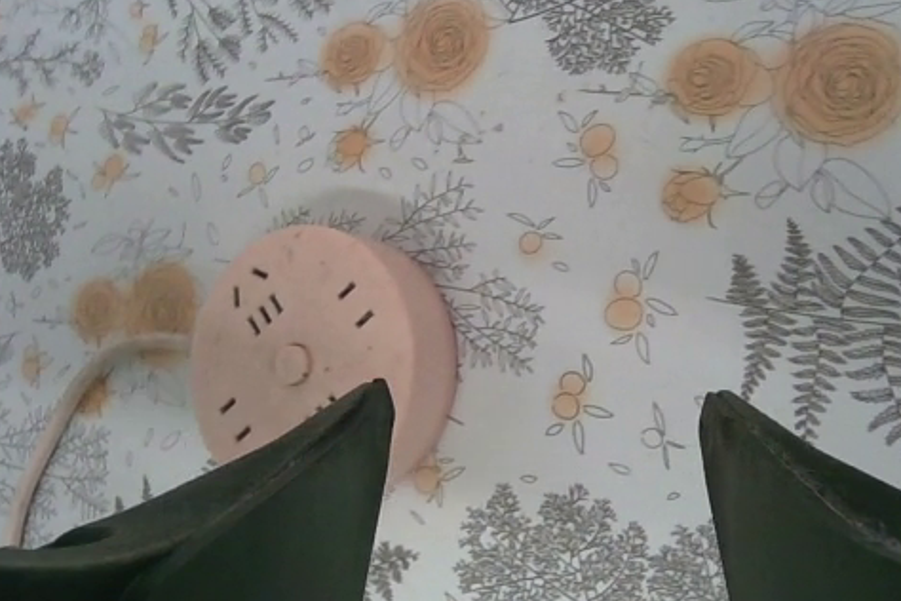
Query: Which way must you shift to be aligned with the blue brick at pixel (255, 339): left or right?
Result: Blue brick not visible
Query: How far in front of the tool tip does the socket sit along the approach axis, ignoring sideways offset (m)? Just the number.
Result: 0.075
